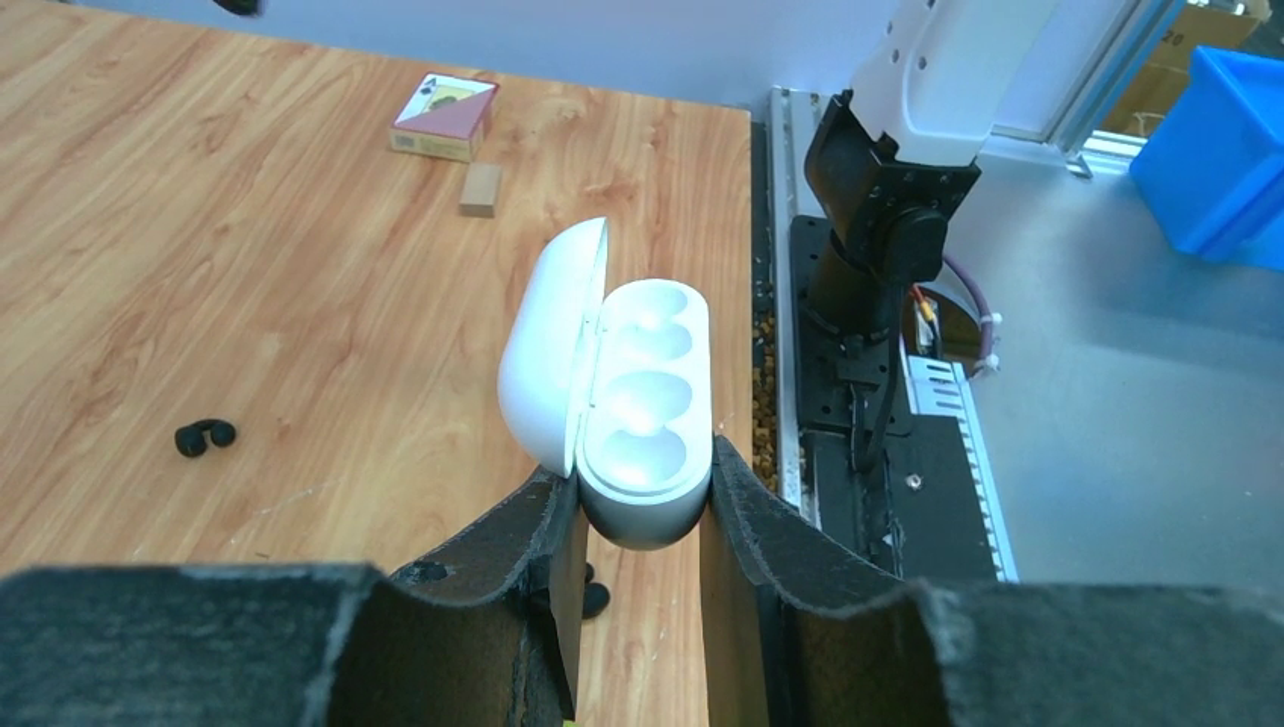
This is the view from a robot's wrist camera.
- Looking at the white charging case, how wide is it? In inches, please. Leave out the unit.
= 1.4
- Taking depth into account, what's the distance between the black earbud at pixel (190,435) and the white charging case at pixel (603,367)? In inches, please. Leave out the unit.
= 12.6
